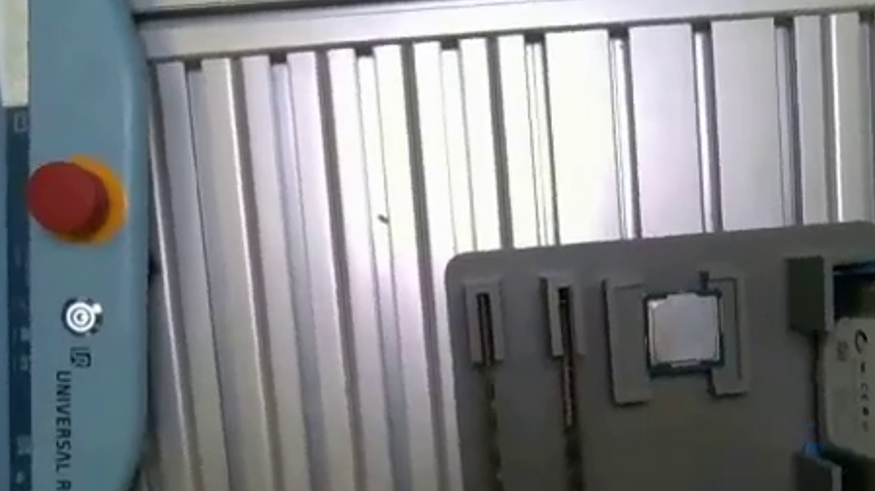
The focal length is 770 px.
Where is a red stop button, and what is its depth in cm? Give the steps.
Position in the image: (69, 197)
Edge pixels: (69, 162), (69, 236)
Size in the image = 236 - 162 = 74 px
Real size ≈ 2.9 cm
Depth = focal length · real size / size in the image = 770 · 2.9 / 74 = 30.2 cm
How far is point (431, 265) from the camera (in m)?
0.365
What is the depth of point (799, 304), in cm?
35.2
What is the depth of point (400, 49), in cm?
35.5
